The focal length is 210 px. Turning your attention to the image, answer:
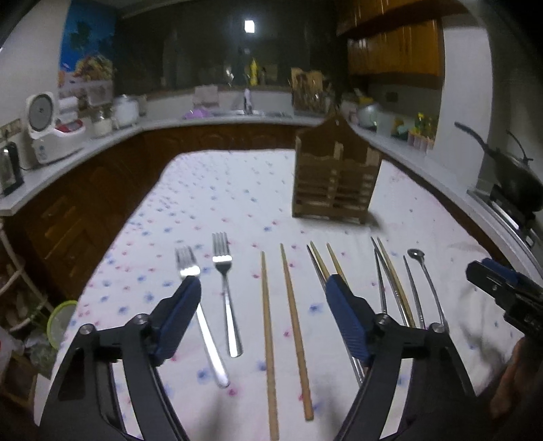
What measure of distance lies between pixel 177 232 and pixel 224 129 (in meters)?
1.144

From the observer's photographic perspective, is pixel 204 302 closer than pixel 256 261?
Yes

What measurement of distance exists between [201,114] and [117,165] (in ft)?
2.361

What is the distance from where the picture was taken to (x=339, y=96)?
140.8cm

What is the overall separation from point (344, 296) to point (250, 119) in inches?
53.32

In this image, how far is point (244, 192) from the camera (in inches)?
17.48

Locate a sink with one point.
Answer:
[251,112]

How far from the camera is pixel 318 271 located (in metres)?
0.265

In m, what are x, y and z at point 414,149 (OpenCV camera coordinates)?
(0.847, -0.405, 0.882)

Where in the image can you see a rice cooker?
(51, 129)

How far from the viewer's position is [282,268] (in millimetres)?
269

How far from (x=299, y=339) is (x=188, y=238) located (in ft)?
0.710

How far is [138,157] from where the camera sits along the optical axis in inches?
48.90

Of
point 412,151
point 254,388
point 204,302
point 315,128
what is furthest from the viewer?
point 412,151

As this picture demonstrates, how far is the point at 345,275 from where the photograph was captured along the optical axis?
0.259 meters

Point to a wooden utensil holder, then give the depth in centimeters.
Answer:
[335, 183], 32.9 centimeters

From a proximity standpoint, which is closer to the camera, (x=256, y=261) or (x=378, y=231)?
(x=256, y=261)

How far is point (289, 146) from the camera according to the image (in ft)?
4.430

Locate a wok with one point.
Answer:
(516, 176)

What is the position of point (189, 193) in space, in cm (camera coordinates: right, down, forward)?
(-15.5, -6.4, 43.5)

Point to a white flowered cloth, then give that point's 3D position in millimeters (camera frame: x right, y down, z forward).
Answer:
[221,203], at (-79, -38, 404)

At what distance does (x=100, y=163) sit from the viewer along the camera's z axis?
844 mm
